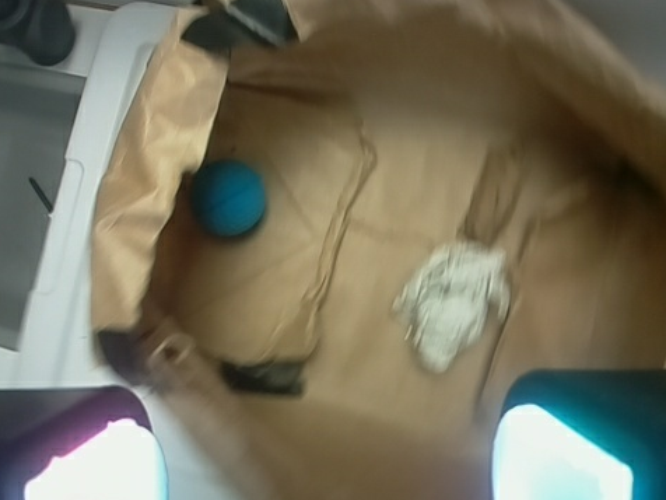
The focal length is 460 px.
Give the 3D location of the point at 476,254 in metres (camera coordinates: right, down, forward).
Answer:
(0.073, 0.002, 0.236)

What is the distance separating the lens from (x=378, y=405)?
0.860 feet

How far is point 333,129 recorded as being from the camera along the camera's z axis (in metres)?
0.269

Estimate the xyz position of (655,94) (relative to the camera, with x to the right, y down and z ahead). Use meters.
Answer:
(0.128, -0.061, 0.179)

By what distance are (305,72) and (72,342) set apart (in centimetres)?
21.0

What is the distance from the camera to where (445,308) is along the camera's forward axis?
0.235 m

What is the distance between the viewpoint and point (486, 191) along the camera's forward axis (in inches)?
10.40

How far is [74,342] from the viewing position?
264 mm

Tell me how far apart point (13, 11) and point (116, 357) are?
22.8 centimetres

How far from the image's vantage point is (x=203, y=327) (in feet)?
0.862

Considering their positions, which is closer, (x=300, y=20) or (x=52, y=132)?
(x=300, y=20)

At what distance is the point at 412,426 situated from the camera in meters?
0.261

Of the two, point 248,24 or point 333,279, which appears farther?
point 333,279

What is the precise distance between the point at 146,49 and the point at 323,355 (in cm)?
21.2

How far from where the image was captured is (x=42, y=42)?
264mm

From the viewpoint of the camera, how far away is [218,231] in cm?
26.2

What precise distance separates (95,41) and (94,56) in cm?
1.0

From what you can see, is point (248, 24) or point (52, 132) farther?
point (52, 132)

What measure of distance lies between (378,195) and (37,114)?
22.6 centimetres

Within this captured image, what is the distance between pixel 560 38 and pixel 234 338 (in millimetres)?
215

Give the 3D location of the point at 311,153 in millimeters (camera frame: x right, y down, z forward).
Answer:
(-12, -56, 268)
